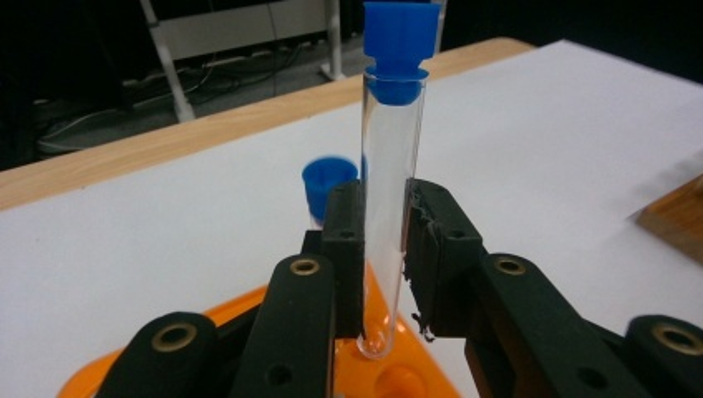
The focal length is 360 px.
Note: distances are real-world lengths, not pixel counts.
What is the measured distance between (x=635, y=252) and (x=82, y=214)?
381mm

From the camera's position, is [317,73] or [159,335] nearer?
[159,335]

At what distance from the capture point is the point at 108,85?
4.407ft

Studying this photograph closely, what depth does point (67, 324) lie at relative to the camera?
0.198m

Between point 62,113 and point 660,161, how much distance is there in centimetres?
210.3

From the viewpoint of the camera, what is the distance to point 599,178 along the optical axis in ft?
0.933

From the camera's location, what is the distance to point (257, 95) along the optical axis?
172.8cm

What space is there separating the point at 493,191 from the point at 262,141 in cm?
20.1

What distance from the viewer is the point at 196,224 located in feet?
0.829

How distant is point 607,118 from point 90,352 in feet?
1.475

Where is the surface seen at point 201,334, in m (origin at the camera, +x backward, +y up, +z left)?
(-0.058, -0.022, 0.024)

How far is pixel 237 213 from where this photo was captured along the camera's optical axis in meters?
0.260

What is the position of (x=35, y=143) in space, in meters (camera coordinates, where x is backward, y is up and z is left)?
(-1.418, 0.224, 1.255)

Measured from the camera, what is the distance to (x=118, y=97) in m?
1.362

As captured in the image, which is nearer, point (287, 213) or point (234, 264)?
point (234, 264)

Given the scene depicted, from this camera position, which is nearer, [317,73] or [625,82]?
[625,82]

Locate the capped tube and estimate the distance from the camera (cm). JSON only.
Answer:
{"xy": [387, 206], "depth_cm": 8.0}

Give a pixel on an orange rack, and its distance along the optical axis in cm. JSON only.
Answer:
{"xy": [365, 365], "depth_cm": 13.3}

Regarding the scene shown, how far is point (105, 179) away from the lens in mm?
317
